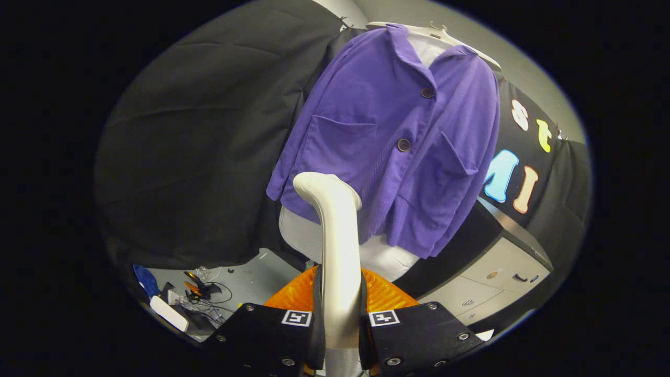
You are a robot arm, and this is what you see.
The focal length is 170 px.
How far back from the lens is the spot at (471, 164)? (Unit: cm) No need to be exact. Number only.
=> 23
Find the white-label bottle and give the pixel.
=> not found
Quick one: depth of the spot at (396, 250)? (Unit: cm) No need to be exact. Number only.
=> 27
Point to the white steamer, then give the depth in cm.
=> (337, 251), 12 cm
